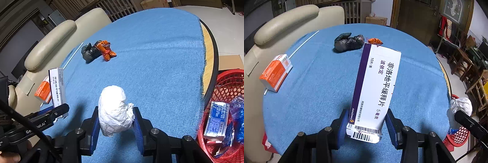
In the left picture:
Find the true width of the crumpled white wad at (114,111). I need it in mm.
Around 35 mm
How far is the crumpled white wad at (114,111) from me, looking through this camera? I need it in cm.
Around 9.9 cm
